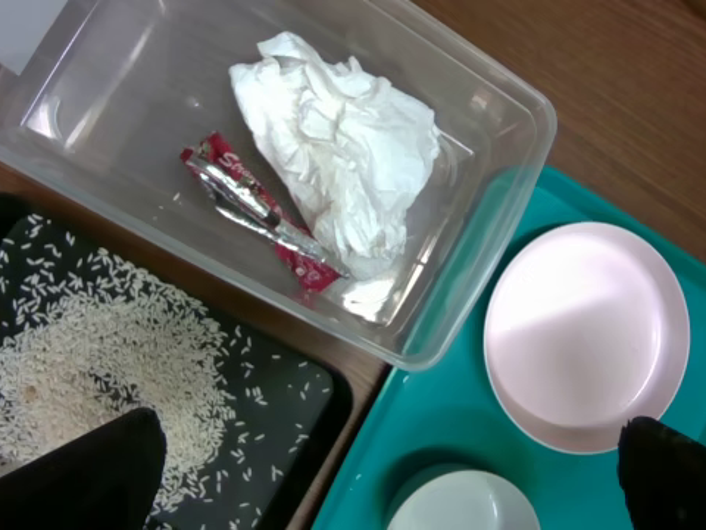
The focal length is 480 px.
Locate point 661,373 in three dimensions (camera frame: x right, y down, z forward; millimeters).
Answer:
(265, 93, 386)

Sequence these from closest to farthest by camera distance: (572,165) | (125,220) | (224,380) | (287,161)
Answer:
(125,220) → (287,161) → (224,380) → (572,165)

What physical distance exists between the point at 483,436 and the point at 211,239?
0.851 ft

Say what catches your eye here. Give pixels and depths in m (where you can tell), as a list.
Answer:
- napkin (341, 147): 0.320 m
- clear tub (511, 118)

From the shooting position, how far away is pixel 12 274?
337mm

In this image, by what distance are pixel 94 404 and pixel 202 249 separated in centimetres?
12.8

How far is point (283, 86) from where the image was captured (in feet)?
1.05

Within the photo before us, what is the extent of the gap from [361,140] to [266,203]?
0.253ft

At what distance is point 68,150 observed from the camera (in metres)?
0.34

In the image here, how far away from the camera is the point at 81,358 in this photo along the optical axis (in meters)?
0.34

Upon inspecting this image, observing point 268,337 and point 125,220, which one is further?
point 268,337

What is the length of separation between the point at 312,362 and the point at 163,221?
145 mm

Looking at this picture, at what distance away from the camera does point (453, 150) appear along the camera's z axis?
370 millimetres

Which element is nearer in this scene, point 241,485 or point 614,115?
point 241,485

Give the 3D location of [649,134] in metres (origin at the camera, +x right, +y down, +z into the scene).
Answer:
(0.263, -0.116, 0.401)

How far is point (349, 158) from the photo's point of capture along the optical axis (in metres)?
0.32

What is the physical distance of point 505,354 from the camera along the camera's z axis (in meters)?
0.37

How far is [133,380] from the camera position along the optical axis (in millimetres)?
346
